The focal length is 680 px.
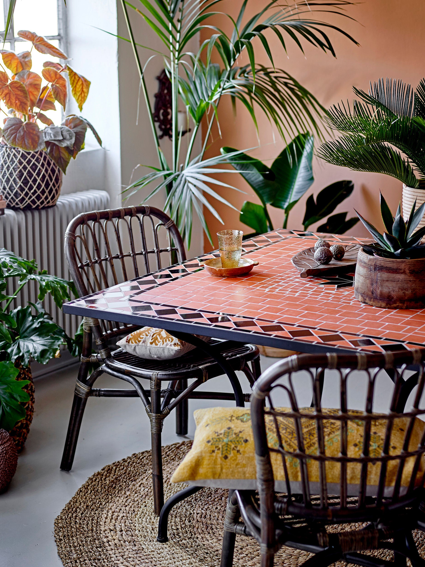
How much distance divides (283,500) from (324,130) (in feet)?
9.73

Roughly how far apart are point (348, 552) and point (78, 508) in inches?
47.2

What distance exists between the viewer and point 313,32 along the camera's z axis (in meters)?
3.94

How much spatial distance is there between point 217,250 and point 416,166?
3.79 ft

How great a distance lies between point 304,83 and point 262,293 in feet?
7.69

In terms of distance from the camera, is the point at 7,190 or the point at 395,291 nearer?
the point at 395,291

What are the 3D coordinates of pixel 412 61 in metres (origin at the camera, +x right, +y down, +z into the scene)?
(1.07, -1.19, 3.64)

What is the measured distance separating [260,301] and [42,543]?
1.05 metres

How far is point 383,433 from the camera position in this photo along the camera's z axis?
61.5 inches

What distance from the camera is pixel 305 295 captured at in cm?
204

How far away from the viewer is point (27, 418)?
273cm

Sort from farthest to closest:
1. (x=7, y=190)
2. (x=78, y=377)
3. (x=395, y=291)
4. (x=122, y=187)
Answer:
1. (x=122, y=187)
2. (x=7, y=190)
3. (x=78, y=377)
4. (x=395, y=291)

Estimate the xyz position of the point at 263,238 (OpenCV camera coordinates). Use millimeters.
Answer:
(210, -187, 2807)

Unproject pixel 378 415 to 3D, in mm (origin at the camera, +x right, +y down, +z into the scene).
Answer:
(314, 251, 1293)

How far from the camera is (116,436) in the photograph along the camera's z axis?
290cm

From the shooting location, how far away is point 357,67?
381 centimetres

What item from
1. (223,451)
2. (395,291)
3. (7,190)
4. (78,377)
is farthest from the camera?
(7,190)

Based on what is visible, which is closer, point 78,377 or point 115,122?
point 78,377

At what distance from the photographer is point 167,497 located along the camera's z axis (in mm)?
2451

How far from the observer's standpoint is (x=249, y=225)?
12.9 feet

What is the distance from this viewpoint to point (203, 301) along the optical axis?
6.51 ft

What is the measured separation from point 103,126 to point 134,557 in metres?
2.47
